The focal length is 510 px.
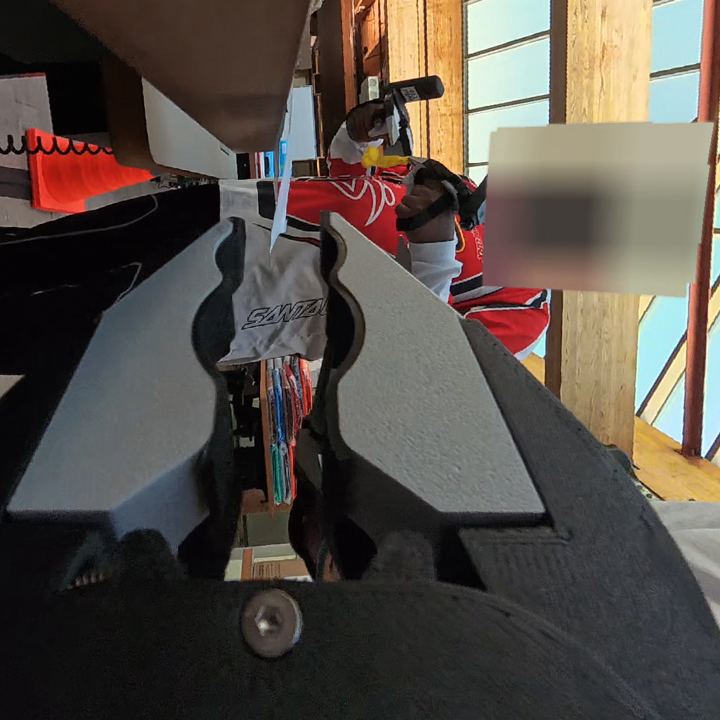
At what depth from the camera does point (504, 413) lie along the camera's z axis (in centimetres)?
8.3

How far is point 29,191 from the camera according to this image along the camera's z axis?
62.48 inches

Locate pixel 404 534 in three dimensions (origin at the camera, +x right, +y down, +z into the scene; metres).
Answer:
(0.004, 0.019, 0.067)

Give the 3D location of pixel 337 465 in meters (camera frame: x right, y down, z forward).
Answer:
(-0.004, 0.014, 0.077)

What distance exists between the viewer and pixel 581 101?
3.434 meters

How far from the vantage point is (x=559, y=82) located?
345.3 cm

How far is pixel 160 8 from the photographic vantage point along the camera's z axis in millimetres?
54

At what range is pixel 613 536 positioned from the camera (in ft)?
0.233

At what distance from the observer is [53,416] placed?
74 millimetres

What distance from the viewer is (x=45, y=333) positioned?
87.6 centimetres

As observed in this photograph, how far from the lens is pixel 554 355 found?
4.093 m

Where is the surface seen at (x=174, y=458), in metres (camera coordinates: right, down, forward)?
(-0.026, 0.013, 0.071)
